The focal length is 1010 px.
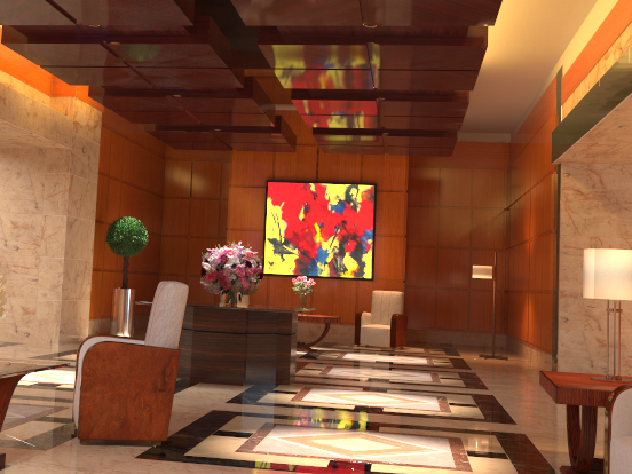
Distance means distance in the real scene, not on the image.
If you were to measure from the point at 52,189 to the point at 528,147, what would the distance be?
7717mm

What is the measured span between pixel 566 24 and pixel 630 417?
806cm

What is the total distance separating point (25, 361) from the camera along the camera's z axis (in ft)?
17.9

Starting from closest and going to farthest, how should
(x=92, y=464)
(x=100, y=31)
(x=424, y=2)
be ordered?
(x=92, y=464)
(x=424, y=2)
(x=100, y=31)

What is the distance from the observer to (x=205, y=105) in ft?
43.6

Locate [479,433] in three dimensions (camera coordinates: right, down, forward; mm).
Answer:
(1146, 1389, 7462)

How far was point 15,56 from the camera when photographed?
12.7 meters

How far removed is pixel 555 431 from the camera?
7.87 m

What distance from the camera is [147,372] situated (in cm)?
590

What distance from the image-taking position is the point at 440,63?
10348mm

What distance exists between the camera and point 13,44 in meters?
10.0

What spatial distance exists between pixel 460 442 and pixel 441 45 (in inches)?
162

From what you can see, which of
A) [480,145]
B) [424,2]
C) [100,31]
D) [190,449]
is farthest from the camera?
[480,145]

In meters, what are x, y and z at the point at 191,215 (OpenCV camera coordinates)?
(-2.57, -0.44, 20.87)

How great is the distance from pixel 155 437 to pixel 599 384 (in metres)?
2.48

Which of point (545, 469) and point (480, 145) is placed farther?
point (480, 145)

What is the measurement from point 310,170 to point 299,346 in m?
4.20

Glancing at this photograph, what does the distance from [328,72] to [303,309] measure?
2.64 meters

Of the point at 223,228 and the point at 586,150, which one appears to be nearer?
the point at 586,150

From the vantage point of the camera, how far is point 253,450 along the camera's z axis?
605 centimetres

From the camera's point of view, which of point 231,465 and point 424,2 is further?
point 424,2

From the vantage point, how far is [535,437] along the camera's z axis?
24.3 ft

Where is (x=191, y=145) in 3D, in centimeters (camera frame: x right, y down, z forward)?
(-214, -157, 1733)
